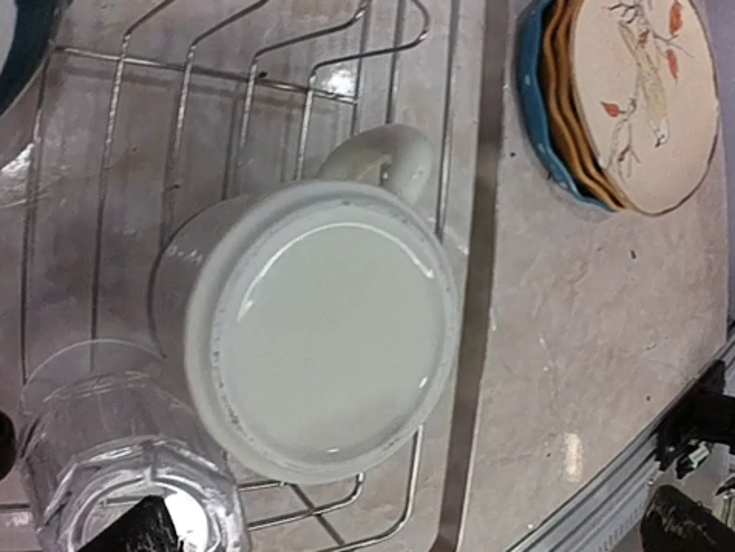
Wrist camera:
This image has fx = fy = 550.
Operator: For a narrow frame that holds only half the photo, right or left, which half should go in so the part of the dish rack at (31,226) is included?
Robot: left
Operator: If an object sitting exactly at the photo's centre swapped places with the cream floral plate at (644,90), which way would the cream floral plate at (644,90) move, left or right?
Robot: left
